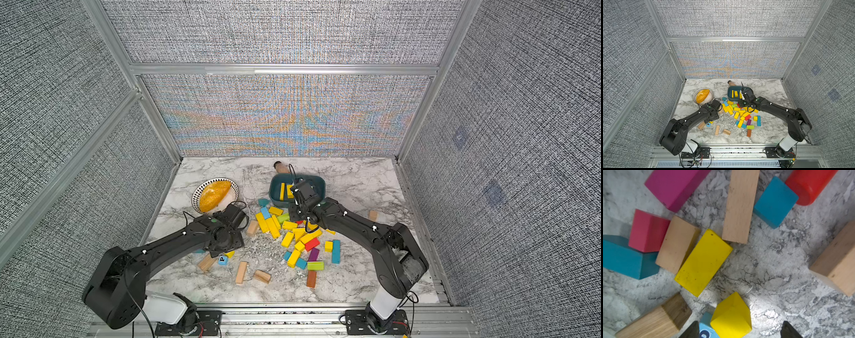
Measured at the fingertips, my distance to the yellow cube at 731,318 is 1 cm.
